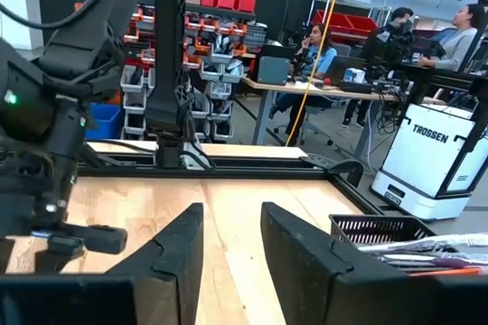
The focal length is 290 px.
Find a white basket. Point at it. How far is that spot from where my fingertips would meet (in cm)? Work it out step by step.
Where the fingertips would meet: pixel (231, 213), depth ≈ 10.9 cm
White basket: pixel (208, 76), depth ≈ 208.6 cm
Forward = object depth − fingertip depth = 208.6 − 10.9 = 197.7 cm
Right of the fingertips ≈ 2.8 cm
Down from the fingertips ≈ -64.2 cm
Straight-line distance = √(forward² + right² + down²) = √(197.7² + 2.8² + (-64.2)²) = 207.9 cm
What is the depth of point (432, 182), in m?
2.061
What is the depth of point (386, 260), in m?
0.416
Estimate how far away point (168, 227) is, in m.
0.081
